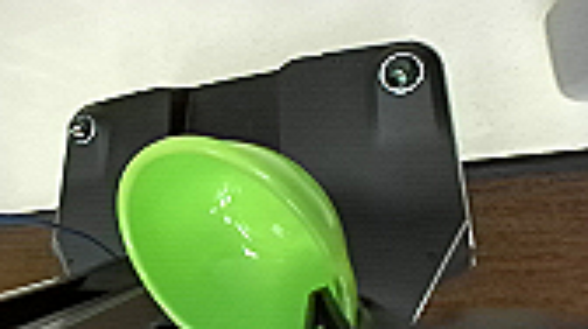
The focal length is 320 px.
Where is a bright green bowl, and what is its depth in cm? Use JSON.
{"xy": [232, 239], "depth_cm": 17.6}
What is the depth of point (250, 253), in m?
0.175
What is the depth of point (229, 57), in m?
0.820
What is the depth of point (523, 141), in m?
0.618
